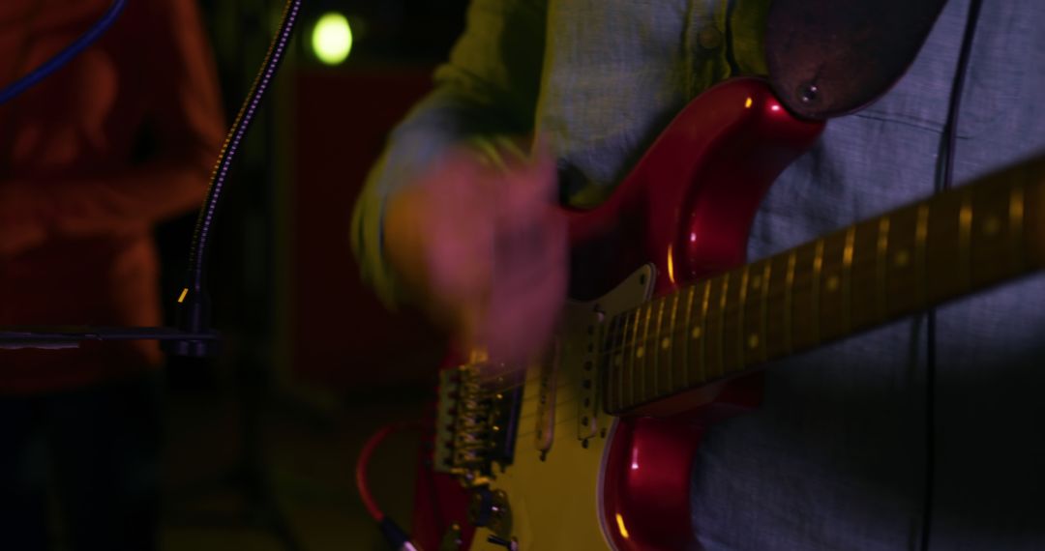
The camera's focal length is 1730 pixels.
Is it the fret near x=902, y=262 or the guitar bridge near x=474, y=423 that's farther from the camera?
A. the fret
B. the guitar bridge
B
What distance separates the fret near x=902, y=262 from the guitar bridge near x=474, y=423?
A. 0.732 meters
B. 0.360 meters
B
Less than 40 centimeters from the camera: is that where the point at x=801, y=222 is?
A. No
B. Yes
A
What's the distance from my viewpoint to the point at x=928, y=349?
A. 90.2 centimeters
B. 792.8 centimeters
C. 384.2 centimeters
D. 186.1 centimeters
A
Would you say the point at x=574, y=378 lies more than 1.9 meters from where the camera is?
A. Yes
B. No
B
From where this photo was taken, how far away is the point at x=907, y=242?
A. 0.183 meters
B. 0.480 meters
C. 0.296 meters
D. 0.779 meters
D
